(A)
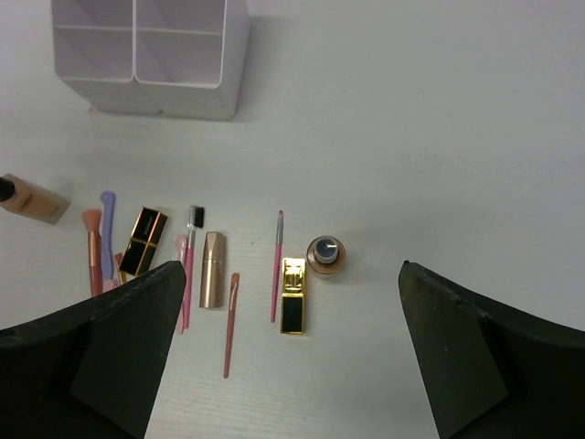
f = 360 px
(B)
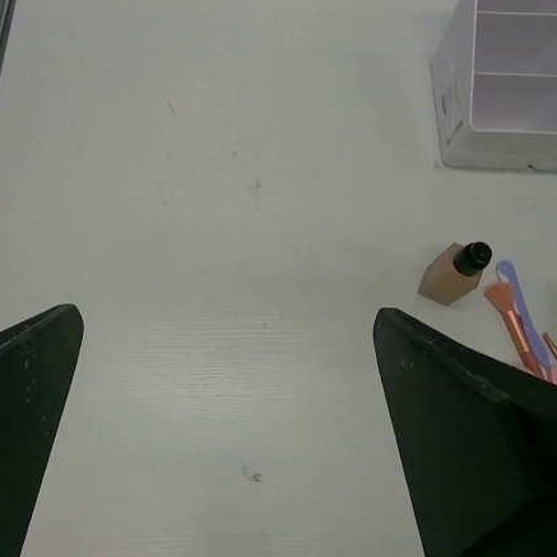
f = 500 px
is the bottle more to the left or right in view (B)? right
